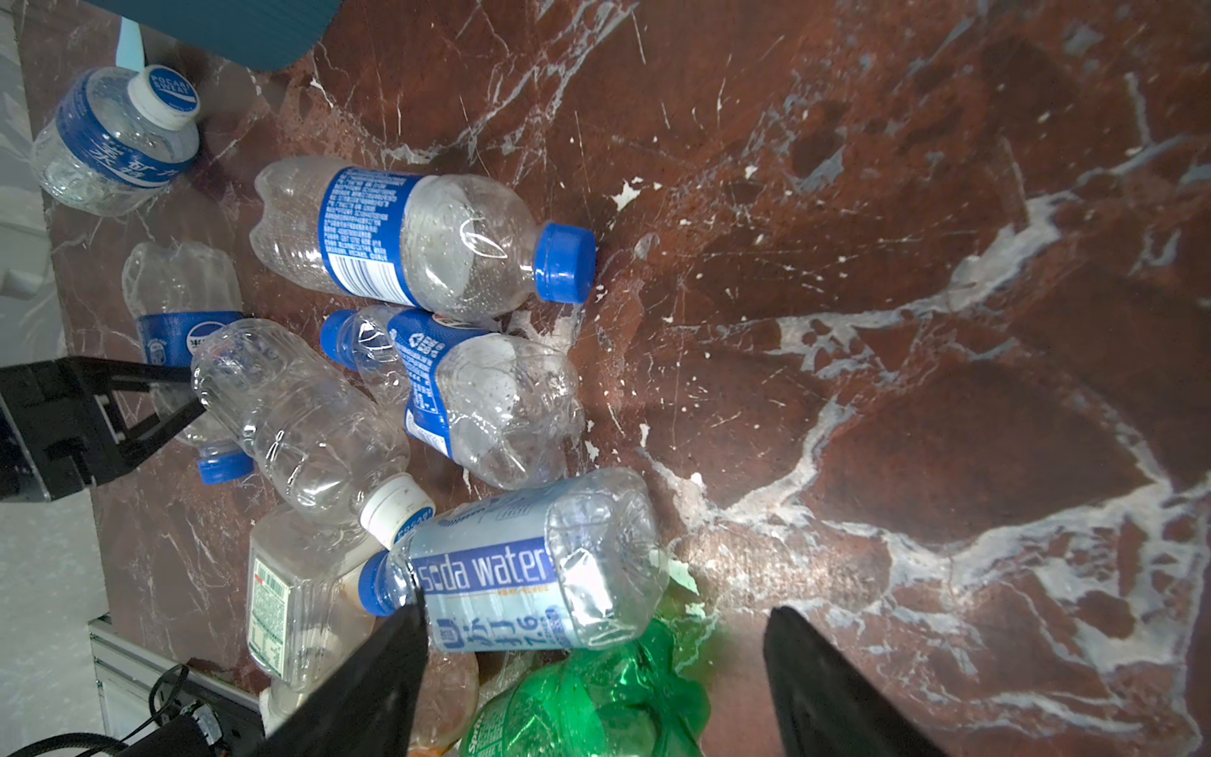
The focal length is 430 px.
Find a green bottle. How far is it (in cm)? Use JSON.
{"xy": [612, 703], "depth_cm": 15.9}
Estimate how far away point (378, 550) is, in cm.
24.4
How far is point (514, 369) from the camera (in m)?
0.166
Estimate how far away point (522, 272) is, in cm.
17.8
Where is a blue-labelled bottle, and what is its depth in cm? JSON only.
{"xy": [481, 390], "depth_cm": 16.5}
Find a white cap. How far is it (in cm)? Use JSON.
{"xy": [161, 96], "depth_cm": 27.9}
